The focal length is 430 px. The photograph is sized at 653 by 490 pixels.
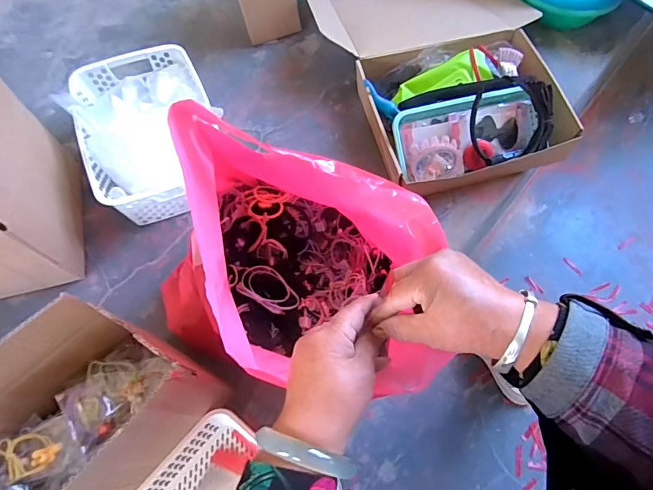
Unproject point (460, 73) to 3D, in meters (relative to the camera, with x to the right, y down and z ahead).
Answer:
(0.243, -0.307, 0.742)

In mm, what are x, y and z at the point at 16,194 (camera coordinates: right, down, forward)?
(-377, -63, 597)

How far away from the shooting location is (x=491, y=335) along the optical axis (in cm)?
28.0

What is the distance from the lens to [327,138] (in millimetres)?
809

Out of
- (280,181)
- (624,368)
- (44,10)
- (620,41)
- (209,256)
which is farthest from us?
(44,10)

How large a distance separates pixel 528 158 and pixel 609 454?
53.7 centimetres

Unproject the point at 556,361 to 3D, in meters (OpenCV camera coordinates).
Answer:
(0.153, 0.077, 0.265)

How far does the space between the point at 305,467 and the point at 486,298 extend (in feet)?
0.538

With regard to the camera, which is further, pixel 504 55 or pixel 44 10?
pixel 44 10

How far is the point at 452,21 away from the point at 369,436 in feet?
2.759

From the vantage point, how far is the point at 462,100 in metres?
0.676

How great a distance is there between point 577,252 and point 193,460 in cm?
80.1

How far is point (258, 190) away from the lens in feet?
2.046

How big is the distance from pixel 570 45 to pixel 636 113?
0.974 ft

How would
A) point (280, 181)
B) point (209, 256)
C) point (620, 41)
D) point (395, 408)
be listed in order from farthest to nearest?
point (620, 41) → point (395, 408) → point (280, 181) → point (209, 256)

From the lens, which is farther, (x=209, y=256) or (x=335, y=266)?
(x=335, y=266)

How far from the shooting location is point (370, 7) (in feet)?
3.032

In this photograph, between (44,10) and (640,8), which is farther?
(44,10)

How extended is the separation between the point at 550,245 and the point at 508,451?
0.430m

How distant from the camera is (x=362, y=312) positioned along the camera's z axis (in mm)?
344

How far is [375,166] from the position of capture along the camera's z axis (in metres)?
0.781

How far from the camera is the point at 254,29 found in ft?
2.888

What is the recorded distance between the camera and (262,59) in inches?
36.00
